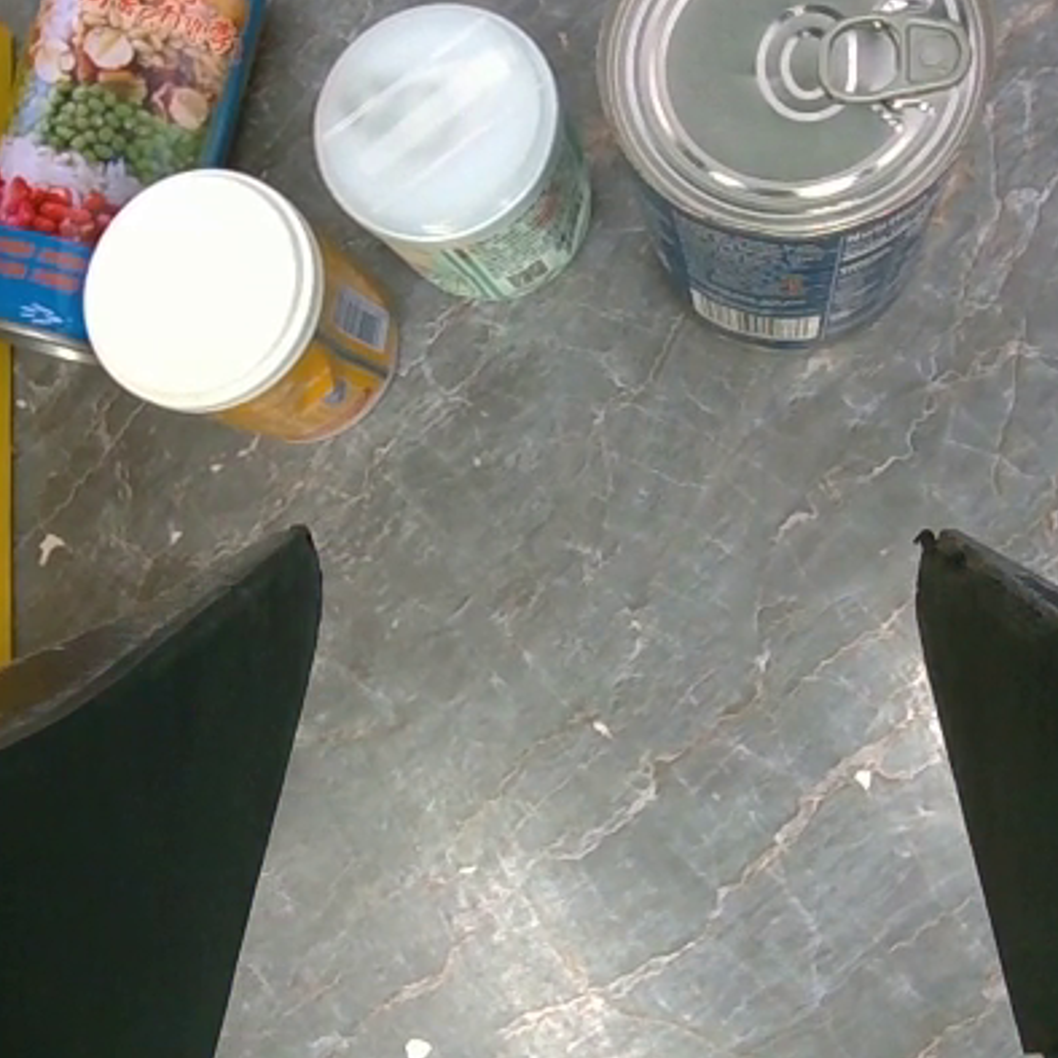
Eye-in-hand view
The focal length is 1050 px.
Q: Quick one: the pale white-lidded can seen at (455, 151) wider than 20cm? Answer in JSON.
A: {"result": false}
Q: Compared with the pale white-lidded can seen at (455, 151), is the toppled tall can seen at (103, 71) on the right or the left in the picture? Answer in JSON.
A: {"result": "left"}
Q: Does the pale white-lidded can seen at (455, 151) appear to the left or to the right of the short orange-labelled can seen at (237, 304) in the frame? Answer in JSON.
A: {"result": "right"}
Q: The silver-topped can seen at (793, 84) is where the pale white-lidded can seen at (455, 151) has to end up. Which way does it move, left or right? Answer in JSON.
A: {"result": "right"}
Q: Which vertical direction in the frame gets the short orange-labelled can seen at (237, 304) over to the toppled tall can seen at (103, 71)? Answer in JSON.
A: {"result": "up"}
Q: Considering only the image's vertical axis, to reach the silver-topped can seen at (793, 84), which way does the short orange-labelled can seen at (237, 304) need to move? Answer in JSON.
A: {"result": "up"}
